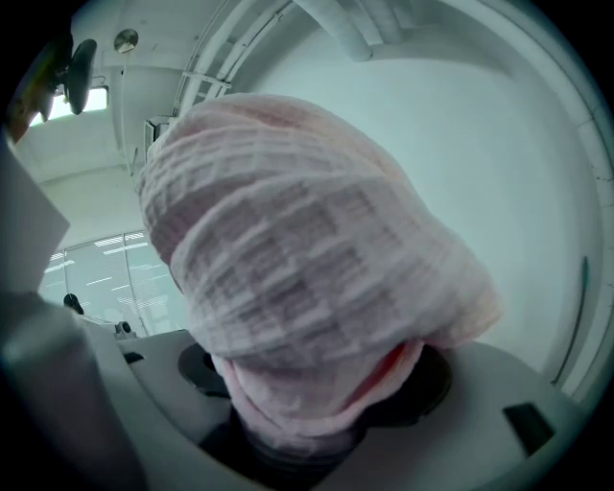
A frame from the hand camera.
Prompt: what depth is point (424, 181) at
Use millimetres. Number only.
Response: 431

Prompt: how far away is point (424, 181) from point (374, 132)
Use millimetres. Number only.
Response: 292

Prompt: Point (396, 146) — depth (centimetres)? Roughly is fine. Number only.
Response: 46

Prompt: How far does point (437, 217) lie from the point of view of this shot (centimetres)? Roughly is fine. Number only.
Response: 43

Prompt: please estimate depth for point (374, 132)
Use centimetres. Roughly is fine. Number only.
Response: 49

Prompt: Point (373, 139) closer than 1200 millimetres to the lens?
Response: yes

